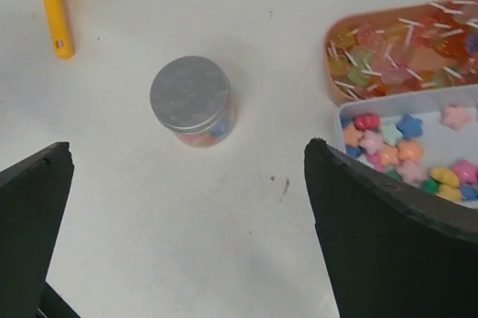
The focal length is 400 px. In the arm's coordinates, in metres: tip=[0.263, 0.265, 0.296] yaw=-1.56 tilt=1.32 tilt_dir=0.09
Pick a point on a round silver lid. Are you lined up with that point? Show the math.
Round silver lid: at (190, 85)
Where the gripper would land if it went straight down: (267, 231)
Gap right in the picture ≈ -0.060 m
Gap up in the picture ≈ 0.139 m
Picture right, in the arm's axes = (cos(yaw), sin(yaw)) = (cos(-1.56), sin(-1.56)) = (0.011, -1.000)
Picture up, in the arm's axes = (-sin(yaw), cos(yaw)) = (1.000, 0.011)
Move = gap right · picture right + gap up · picture up = -0.060 · (0.011, -1.000) + 0.139 · (1.000, 0.011) = (0.138, 0.062) m
Goal = tip + move = (0.263, 0.265) + (0.138, 0.062) = (0.401, 0.327) m
Distance to move = √(0.138² + 0.062²) = 0.151 m
Lined up (within 0.02 m)? 0.151 ≥ 0.02, so no
